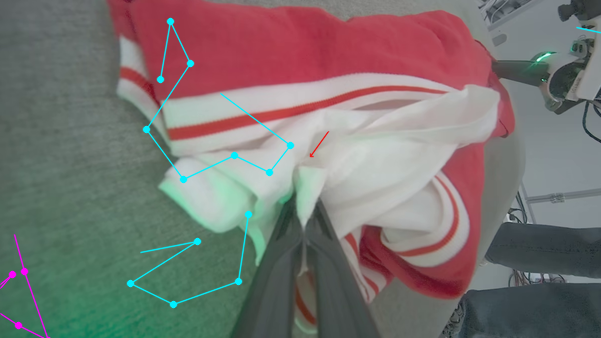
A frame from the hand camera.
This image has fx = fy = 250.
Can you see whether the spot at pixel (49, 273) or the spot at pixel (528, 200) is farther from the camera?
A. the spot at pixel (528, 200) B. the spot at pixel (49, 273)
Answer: A
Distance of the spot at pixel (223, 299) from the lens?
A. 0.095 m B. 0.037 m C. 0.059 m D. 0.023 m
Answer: A
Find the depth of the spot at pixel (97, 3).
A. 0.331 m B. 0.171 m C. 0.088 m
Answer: C
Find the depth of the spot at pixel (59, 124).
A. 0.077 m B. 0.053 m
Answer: A
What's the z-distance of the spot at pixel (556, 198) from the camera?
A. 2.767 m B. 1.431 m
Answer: B
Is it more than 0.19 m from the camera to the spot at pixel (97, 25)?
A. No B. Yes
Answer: A
